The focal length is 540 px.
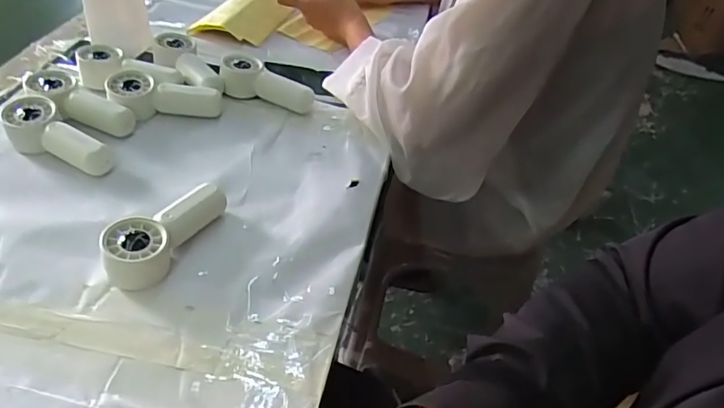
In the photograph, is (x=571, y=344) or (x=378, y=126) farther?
(x=378, y=126)

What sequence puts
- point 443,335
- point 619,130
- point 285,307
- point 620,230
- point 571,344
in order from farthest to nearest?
point 620,230
point 443,335
point 619,130
point 285,307
point 571,344

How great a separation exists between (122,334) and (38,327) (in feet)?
0.184

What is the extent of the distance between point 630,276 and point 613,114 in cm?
35.1

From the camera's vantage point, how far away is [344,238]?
466 millimetres

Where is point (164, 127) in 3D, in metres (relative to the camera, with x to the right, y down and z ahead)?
(-0.202, -0.079, 0.557)

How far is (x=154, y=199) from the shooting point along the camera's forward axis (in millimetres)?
477

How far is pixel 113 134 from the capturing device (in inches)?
21.01

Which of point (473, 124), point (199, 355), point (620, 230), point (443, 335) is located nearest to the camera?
point (199, 355)

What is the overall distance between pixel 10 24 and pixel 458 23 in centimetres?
84.9

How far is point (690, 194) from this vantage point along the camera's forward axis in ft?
5.385

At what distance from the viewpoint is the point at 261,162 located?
0.534m

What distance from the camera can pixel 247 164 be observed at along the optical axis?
1.729ft

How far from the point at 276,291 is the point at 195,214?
94mm

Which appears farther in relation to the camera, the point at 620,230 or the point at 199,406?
the point at 620,230

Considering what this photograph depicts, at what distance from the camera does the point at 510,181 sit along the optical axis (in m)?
0.703

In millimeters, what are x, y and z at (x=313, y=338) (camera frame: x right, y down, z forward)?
(-35, 97, 392)

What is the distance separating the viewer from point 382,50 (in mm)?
579

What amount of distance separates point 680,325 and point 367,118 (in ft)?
1.189

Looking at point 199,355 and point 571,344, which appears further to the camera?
point 199,355

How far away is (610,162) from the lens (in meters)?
0.701

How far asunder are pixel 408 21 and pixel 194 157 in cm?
44.5

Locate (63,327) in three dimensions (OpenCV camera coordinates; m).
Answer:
(-0.206, 0.085, 0.376)
